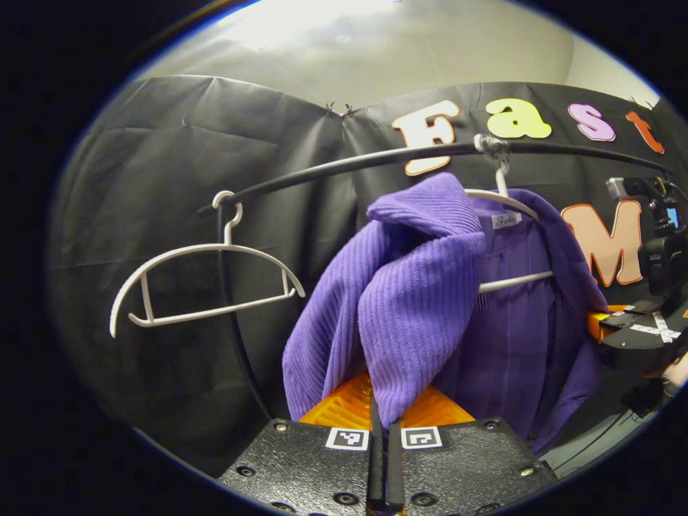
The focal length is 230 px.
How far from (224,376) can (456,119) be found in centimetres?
114.8

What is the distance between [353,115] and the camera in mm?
943

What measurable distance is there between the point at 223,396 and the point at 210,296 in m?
0.289

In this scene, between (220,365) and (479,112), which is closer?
(220,365)

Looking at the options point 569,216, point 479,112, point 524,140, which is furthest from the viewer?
point 479,112

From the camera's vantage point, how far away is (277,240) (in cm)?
61.2

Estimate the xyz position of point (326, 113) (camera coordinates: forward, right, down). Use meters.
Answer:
(0.887, -0.121, -0.771)

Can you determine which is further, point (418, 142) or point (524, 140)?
point (418, 142)

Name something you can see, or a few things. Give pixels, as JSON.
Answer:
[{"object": "white hanger", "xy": [512, 204]}]

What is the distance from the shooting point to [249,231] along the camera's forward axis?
22.05 inches

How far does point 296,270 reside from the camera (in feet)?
2.071

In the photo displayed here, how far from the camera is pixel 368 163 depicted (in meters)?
0.233

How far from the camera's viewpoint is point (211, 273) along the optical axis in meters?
0.476

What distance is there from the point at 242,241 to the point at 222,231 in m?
0.259

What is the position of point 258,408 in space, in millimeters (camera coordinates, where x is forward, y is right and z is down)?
(460, -258, 449)

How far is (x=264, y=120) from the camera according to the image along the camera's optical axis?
24.63 inches

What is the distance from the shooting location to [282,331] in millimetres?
579

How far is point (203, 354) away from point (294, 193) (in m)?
0.573
